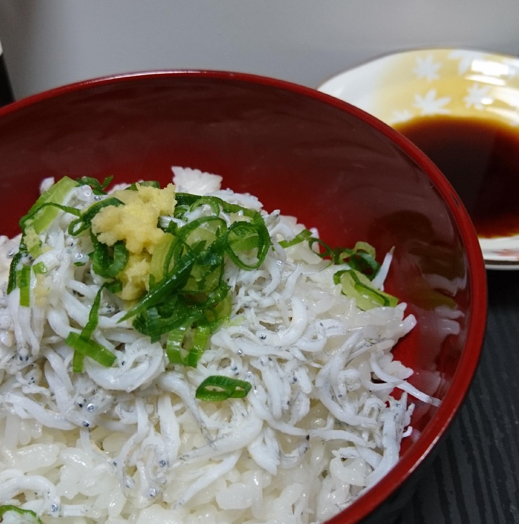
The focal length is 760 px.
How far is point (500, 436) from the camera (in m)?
0.226
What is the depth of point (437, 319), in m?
0.200
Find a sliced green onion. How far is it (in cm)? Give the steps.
Location: (88, 343)
Endpoints: (82, 372), (104, 284)
Apparent size = √((104 - 82)² + (372 - 284)²) = 91 px
True size ≈ 2.1 cm
Distance = focal length · true size / apparent size = 760 · 2.1 / 91 = 17.5 cm
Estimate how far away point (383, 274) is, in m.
0.224
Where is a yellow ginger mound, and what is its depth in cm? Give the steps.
Location: (135, 231)
Endpoints: (125, 299), (142, 185)
Apparent size = √((142 - 125)² + (299 - 185)²) = 115 px
True size ≈ 2.7 cm
Distance = focal length · true size / apparent size = 760 · 2.7 / 115 = 17.8 cm
